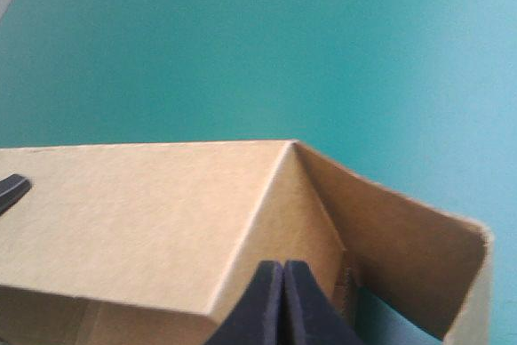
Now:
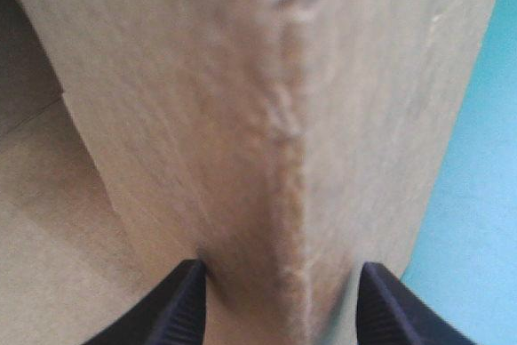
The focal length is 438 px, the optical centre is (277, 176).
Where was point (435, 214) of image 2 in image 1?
hidden
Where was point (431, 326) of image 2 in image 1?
on the gripper
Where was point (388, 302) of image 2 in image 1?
on the gripper
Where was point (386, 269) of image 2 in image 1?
on the gripper
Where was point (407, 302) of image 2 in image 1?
on the gripper
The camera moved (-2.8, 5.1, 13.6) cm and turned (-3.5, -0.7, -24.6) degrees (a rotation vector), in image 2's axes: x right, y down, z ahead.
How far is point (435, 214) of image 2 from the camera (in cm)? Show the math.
Same point in image 1: hidden, so can't triangulate
Estimated depth ≈ 23.1 cm
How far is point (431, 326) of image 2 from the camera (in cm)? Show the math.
Same point in image 1: it moves with the camera, so can't triangulate
Estimated depth ≈ 8.7 cm
